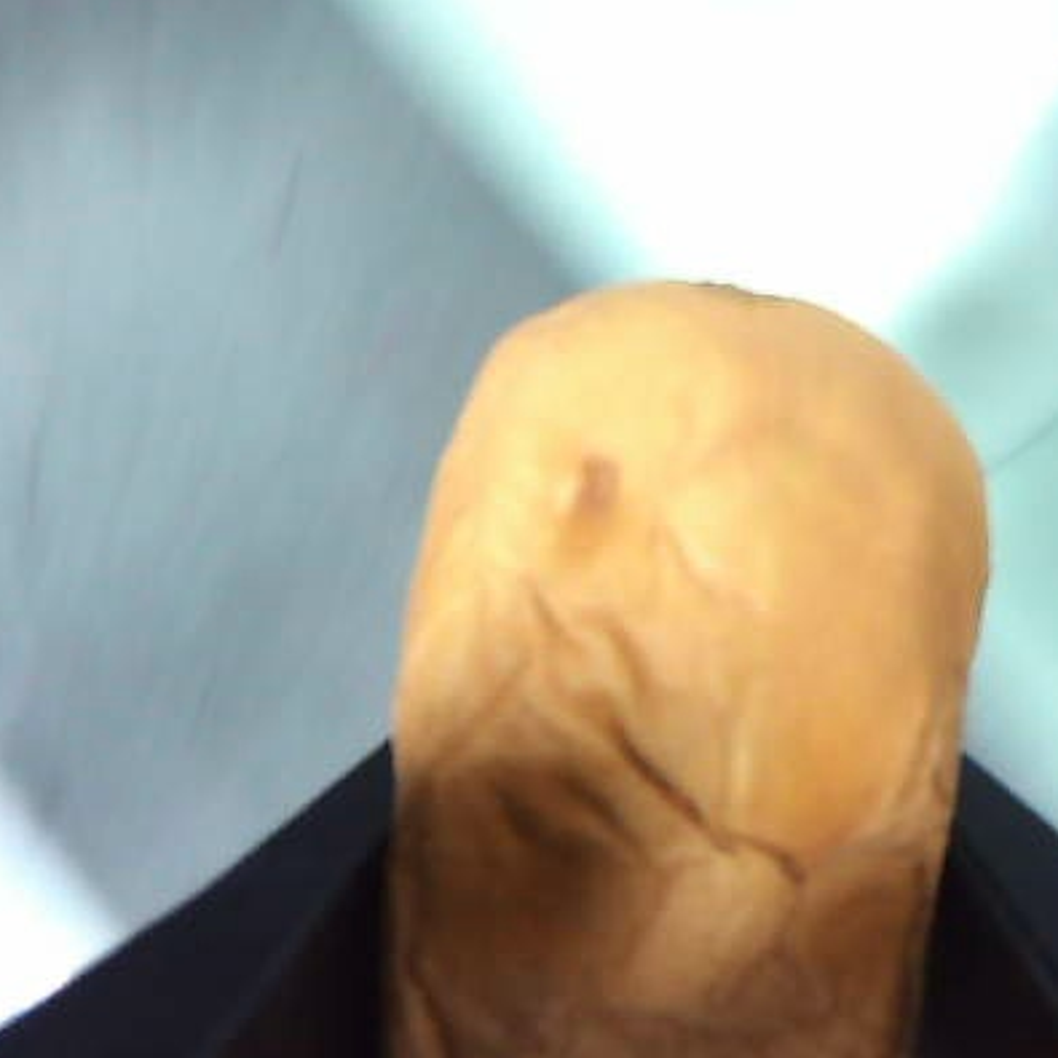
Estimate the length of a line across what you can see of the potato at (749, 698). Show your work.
Actual size ≈ 4.3 cm
Endpoints: (398, 688), (962, 705)
Size in the image = √((962 − 398)² + (705 − 688)²) = 564 px
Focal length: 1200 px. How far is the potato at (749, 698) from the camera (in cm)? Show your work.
Depth = focal length × actual size / size in the image = 1200 × 4.3 / 564 = 9.1 cm
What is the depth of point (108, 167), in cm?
30.7
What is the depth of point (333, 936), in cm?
8.6
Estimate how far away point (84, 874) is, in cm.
30.6
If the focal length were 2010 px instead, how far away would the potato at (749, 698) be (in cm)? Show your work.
Depth = focal length × actual size / size in the image = 2010 × 4.3 / 564 = 15.3 cm
